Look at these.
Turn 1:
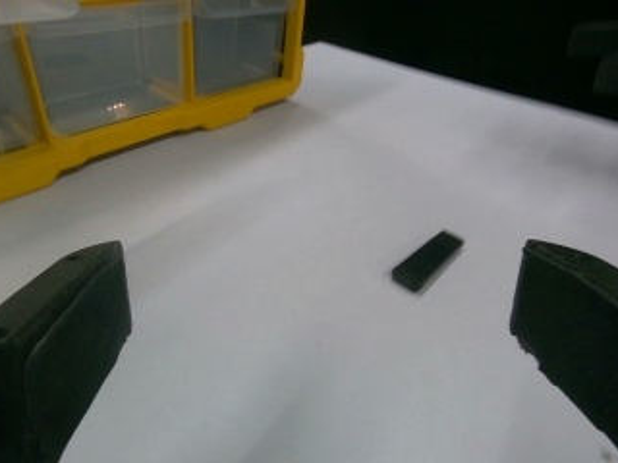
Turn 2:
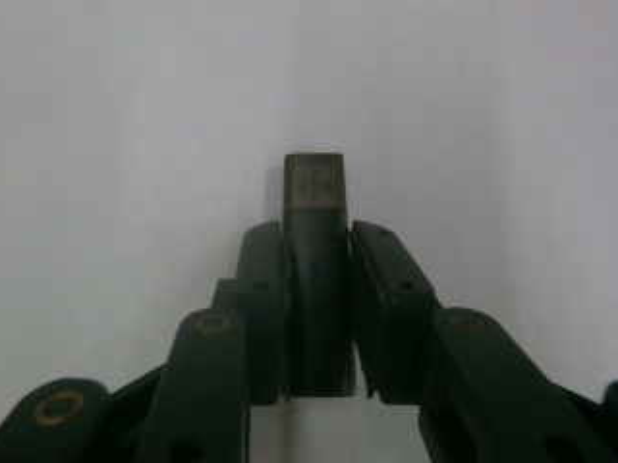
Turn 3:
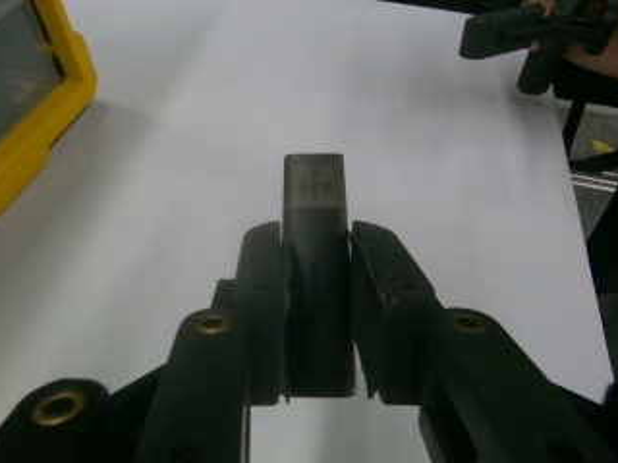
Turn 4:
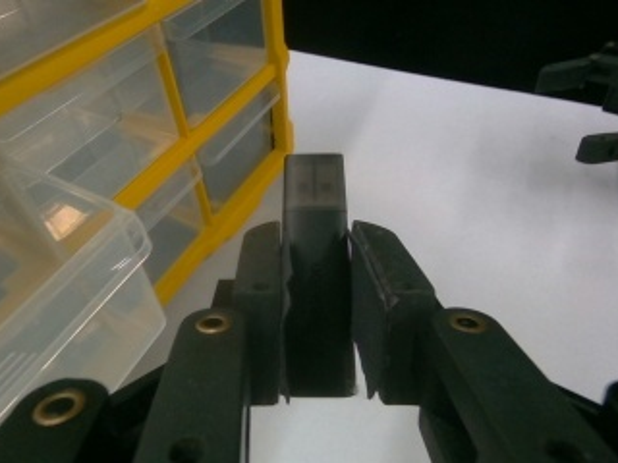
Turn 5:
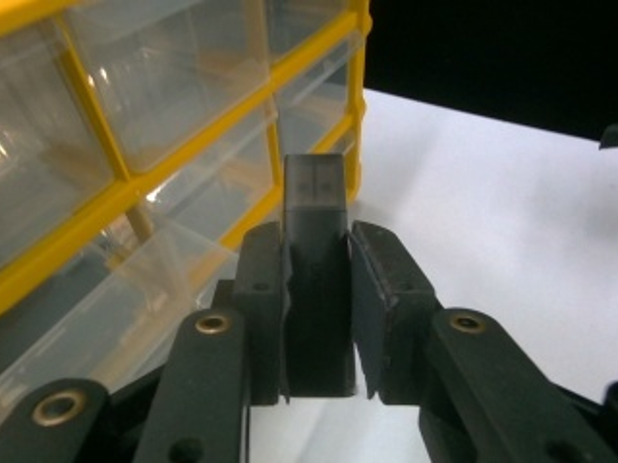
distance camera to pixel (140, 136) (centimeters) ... 19.6
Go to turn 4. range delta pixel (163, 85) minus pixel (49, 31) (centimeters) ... 7.9
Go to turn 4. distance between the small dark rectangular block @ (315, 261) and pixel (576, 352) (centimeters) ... 31.4
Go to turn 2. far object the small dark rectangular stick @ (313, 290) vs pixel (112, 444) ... small dark rectangular stick @ (313, 290)
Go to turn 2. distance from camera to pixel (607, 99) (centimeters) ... 14.2
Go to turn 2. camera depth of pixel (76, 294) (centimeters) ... 10.5
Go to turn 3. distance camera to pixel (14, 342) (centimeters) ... 20.0
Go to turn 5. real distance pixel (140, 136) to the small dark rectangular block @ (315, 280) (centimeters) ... 14.5
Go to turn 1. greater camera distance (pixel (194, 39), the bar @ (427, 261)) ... pixel (194, 39)
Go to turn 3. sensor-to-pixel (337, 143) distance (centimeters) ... 31.5
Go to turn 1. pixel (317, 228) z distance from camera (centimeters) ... 28.0
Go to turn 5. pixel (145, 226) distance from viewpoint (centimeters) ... 22.6
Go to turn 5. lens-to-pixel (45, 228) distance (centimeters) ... 17.6
